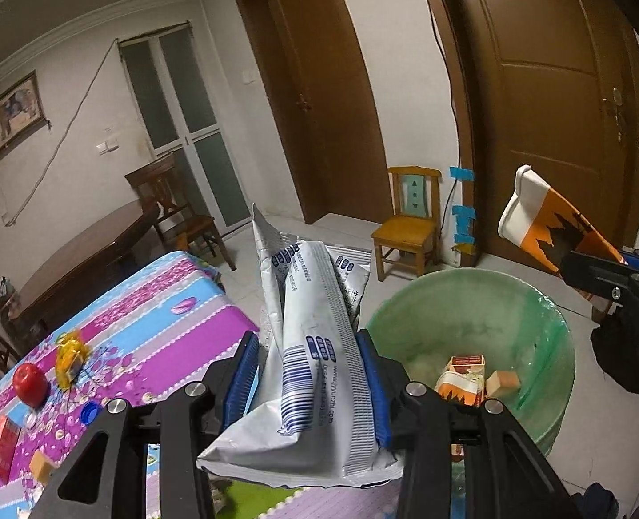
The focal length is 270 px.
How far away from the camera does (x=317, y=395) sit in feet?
0.246

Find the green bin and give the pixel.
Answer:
[560, 351]

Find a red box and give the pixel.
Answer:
[4, 447]

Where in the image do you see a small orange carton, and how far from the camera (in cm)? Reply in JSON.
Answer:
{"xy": [462, 378], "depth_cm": 28.0}

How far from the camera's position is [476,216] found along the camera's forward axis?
3.589 feet

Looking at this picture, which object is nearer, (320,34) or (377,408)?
(377,408)

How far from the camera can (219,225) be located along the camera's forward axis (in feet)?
7.608

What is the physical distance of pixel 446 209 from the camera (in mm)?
1178

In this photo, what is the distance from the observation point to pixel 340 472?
0.062m

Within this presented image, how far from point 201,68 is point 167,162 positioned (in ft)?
2.976

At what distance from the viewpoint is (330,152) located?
180.4 centimetres

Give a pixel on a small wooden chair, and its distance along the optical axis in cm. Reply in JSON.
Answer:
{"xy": [409, 227], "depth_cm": 122.5}

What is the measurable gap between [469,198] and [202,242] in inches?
77.68

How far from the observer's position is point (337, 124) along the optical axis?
1600mm

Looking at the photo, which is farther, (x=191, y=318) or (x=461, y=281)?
(x=191, y=318)

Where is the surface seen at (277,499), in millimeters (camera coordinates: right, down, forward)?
(-28, 176, 141)

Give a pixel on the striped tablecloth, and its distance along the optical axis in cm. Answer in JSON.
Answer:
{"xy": [164, 316], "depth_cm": 36.6}

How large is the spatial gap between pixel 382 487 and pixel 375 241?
3.749 feet

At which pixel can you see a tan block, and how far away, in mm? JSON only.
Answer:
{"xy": [504, 380], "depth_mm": 261}

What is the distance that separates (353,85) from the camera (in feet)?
4.375

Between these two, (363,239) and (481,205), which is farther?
(363,239)

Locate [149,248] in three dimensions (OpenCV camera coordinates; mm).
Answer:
(-1237, -88, 1720)

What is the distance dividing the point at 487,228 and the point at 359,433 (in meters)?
1.466
